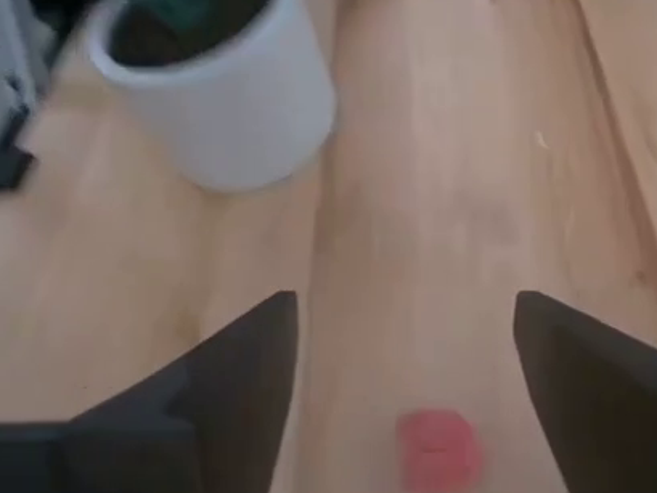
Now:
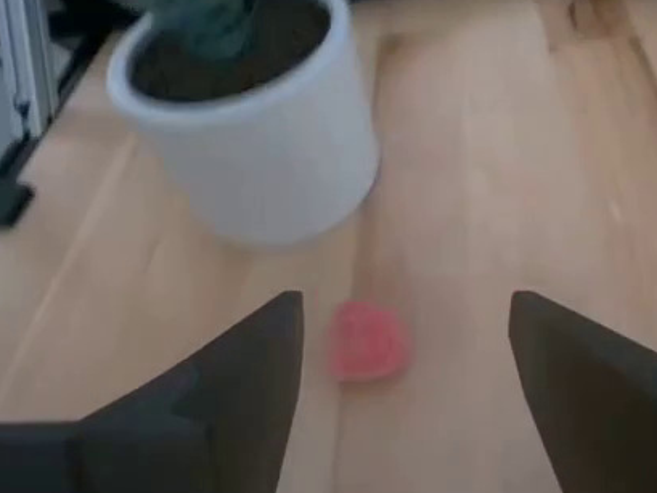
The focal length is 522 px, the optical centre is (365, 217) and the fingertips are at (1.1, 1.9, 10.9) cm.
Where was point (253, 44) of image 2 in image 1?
[214, 9]
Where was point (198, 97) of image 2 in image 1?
[169, 60]
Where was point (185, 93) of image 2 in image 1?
[158, 58]
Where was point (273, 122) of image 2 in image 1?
[236, 80]
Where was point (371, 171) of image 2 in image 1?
[330, 117]
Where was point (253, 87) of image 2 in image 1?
[215, 49]
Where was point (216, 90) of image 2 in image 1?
[184, 53]
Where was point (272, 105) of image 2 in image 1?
[233, 64]
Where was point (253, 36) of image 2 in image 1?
[213, 2]
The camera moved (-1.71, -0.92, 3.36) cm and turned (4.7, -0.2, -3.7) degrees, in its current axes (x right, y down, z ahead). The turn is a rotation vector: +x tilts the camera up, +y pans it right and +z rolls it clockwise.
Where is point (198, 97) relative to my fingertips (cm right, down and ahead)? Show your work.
In image 1: (169, 60)
Lens distortion: small, but the point shifts too little to triangulate reliably
Estimated depth ≈ 18.8 cm
Right of the camera = (x - centre x) * depth / focal length = (198 - 365) * 18.8 / 522 = -6.0 cm
Down from the camera = (y - centre y) * depth / focal length = (97 - 217) * 18.8 / 522 = -4.3 cm
From the fingertips = (right, down, depth) - fingertips = (-6.0, -4.3, 18.8) - (1.1, 1.9, 10.9) = (-7.1, -6.2, 7.9) cm
Between the fingers? no
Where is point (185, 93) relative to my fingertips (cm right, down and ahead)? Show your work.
In image 1: (158, 58)
Lens distortion: small, but the point shifts too little to triangulate reliably
Estimated depth ≈ 19.0 cm
Right of the camera = (x - centre x) * depth / focal length = (185 - 365) * 19.0 / 522 = -6.6 cm
Down from the camera = (y - centre y) * depth / focal length = (93 - 217) * 19.0 / 522 = -4.5 cm
From the fingertips = (right, down, depth) - fingertips = (-6.6, -4.5, 19.0) - (1.1, 1.9, 10.9) = (-7.7, -6.4, 8.1) cm
Between the fingers? no
